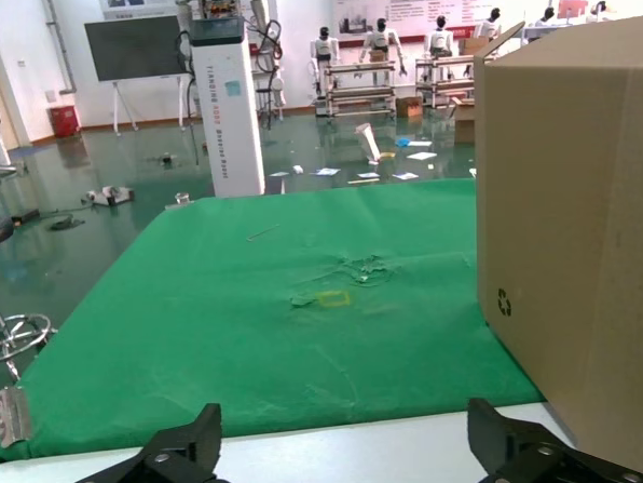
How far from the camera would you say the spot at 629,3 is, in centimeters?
approximately 528.5 cm

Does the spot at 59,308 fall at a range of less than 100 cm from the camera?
no

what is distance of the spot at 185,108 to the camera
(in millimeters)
approximately 5748 mm

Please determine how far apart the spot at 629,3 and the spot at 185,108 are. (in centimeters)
approximately 582.0 cm

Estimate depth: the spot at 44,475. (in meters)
approximately 0.312 m

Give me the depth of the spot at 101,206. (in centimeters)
approximately 334.3 cm

